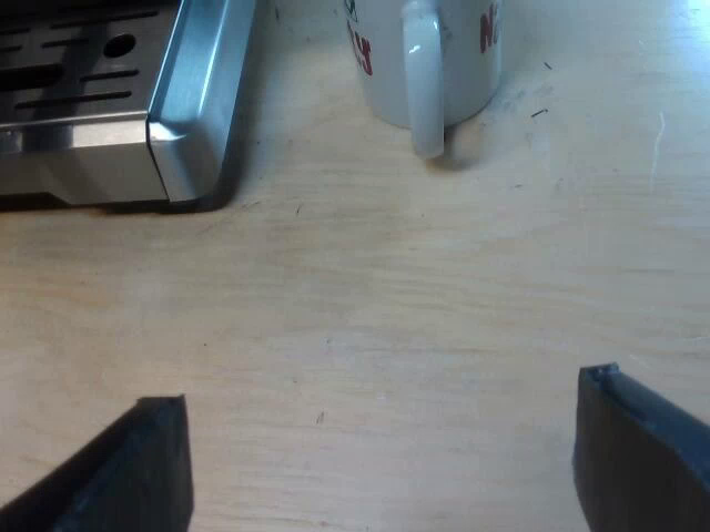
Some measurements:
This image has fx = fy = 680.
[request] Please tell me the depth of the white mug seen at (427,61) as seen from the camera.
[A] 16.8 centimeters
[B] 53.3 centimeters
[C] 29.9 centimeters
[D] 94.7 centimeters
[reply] C
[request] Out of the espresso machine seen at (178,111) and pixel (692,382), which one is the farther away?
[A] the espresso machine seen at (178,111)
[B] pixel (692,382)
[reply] A
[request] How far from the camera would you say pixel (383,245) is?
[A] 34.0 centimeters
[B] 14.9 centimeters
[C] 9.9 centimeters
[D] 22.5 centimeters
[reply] A
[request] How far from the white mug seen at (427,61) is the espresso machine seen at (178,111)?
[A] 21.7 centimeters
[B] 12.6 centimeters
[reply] B
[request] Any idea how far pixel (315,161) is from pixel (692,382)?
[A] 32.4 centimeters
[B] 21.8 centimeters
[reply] B
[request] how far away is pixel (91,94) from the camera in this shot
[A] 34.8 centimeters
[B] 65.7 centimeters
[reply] A
